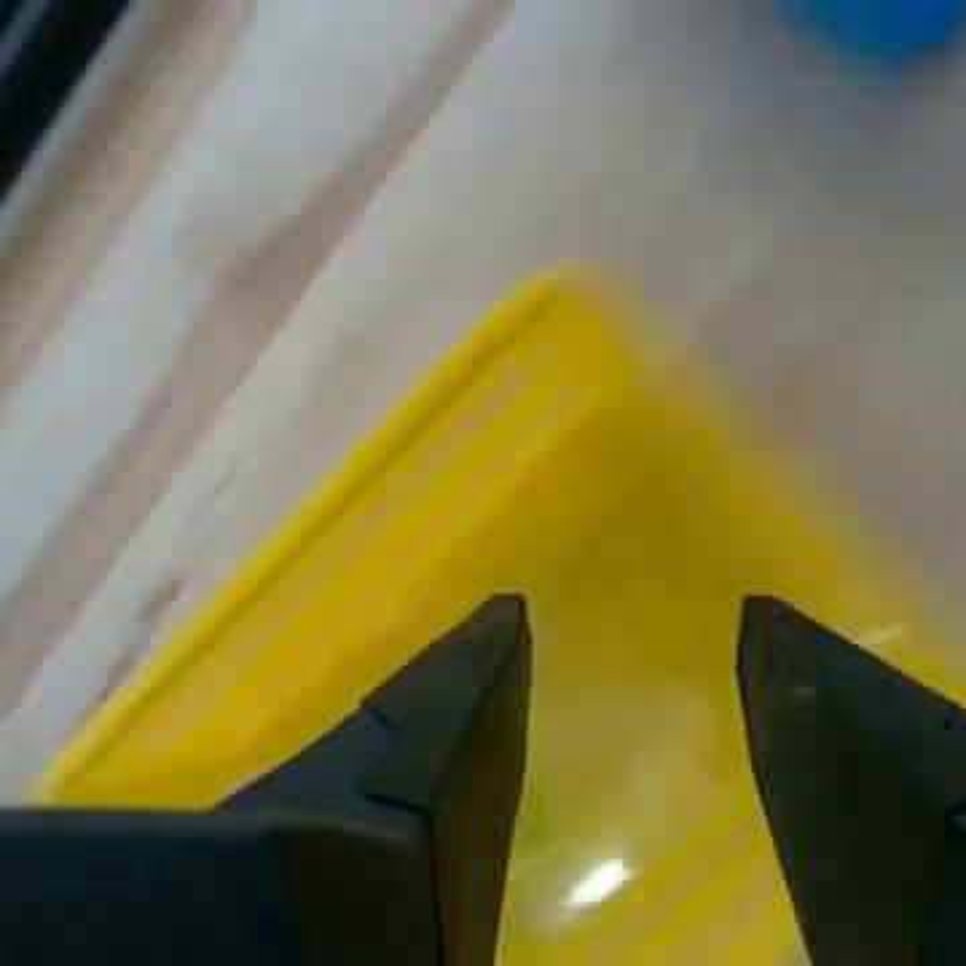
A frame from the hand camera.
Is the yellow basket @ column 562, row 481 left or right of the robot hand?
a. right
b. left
b

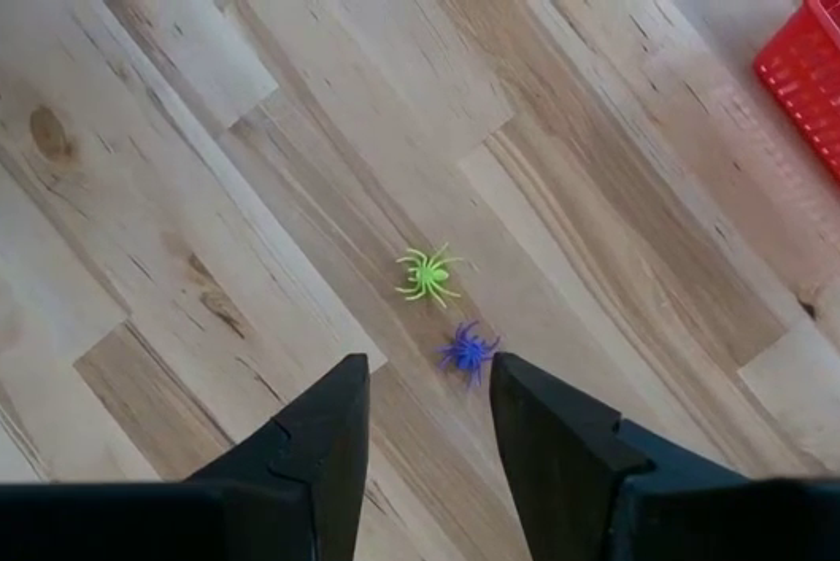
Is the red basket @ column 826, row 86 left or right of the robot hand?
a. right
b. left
a

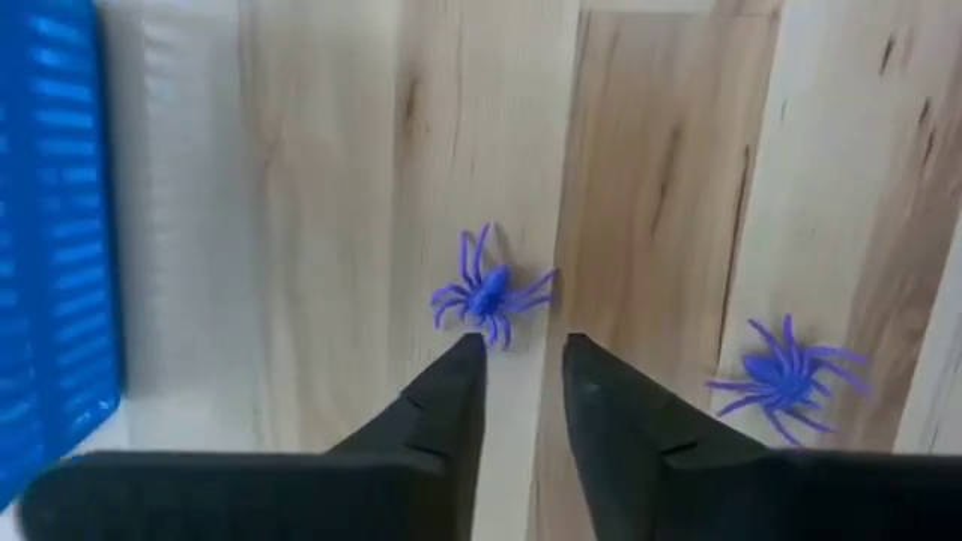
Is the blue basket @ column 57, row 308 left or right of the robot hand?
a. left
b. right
a

